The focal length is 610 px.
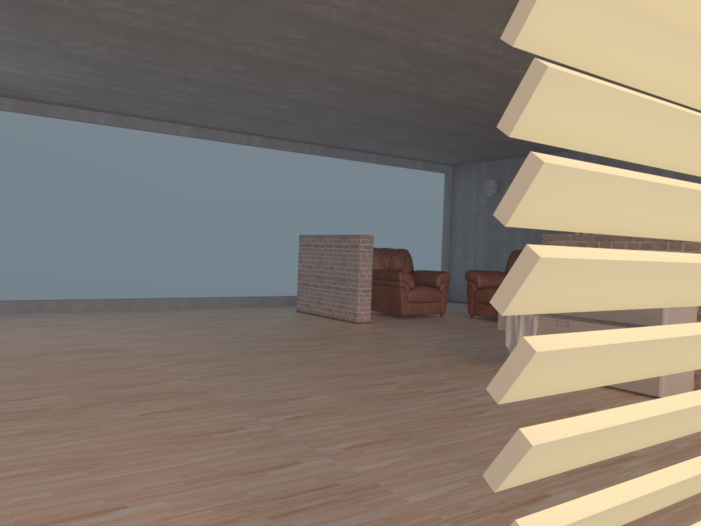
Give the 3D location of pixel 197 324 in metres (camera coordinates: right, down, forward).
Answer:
(-1.66, 0.67, 6.58)

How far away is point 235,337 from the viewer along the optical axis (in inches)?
228

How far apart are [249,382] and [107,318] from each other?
370 cm

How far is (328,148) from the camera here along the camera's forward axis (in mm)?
9492

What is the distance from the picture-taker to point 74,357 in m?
4.48

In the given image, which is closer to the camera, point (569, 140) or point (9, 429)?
point (569, 140)

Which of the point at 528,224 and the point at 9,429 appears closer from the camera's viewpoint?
the point at 528,224

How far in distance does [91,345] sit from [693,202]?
5.18 m

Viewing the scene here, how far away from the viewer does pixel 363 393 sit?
3.69 meters

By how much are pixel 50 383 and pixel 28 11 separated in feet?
8.63

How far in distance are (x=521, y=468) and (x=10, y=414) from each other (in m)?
3.16

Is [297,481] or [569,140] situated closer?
[569,140]

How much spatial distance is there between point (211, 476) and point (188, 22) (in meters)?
3.37

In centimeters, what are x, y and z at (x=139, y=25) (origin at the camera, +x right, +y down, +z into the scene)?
(-156, -175, 449)

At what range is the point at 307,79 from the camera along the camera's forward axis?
5.74 m

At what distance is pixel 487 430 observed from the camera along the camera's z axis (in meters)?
3.00

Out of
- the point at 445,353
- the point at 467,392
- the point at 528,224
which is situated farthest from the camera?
the point at 445,353

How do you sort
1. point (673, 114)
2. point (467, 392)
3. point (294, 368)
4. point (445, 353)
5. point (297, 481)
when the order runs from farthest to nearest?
point (445, 353), point (294, 368), point (467, 392), point (297, 481), point (673, 114)

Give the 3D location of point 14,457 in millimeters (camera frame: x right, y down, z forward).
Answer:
(-1322, 767, 2391)

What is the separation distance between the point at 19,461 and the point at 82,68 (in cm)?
436

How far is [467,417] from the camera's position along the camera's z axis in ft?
10.6

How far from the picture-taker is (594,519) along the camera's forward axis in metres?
0.47

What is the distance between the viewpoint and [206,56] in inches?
203
